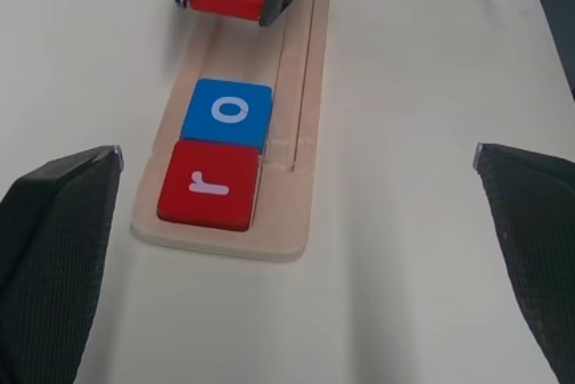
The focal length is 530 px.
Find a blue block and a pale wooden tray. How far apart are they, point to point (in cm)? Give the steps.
Blue block: pixel (229, 112), depth ≈ 19.8 cm
Pale wooden tray: pixel (279, 56), depth ≈ 22.8 cm
Difference across the image ≈ 3.2 cm
Depth difference = 22.8 − 19.8 = 3.0 cm
Total distance = √(difference across the image² + depth difference²) = √(3.2² + 3.0²) = 4.4 cm
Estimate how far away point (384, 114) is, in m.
0.211
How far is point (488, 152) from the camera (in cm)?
10.0
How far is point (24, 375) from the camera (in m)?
0.064
